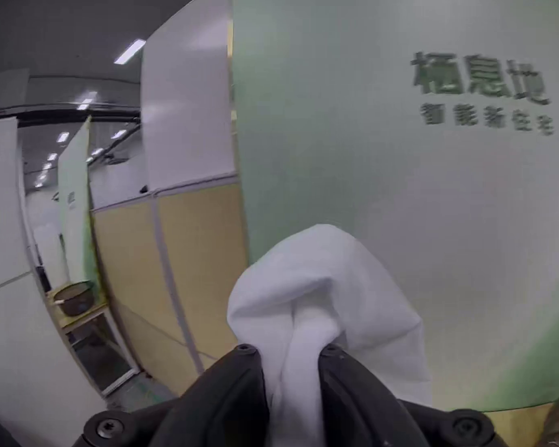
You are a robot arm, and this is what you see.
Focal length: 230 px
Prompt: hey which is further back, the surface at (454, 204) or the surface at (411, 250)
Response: The surface at (411, 250)

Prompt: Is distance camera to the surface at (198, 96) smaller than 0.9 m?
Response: Yep

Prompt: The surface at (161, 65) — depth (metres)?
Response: About 0.658 m

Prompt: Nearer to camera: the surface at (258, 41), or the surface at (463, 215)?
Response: The surface at (463, 215)

